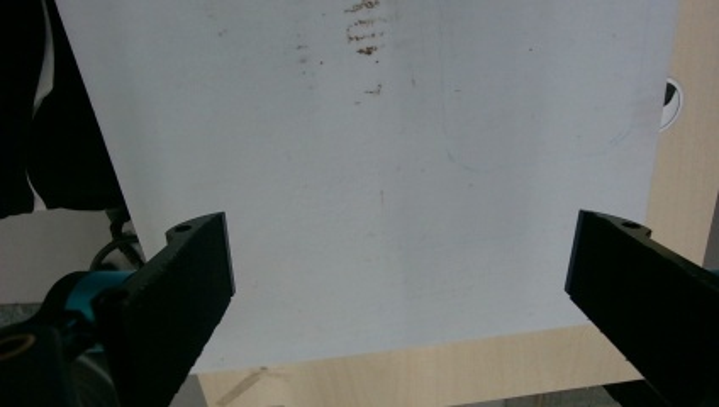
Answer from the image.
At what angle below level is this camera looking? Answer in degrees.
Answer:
70°
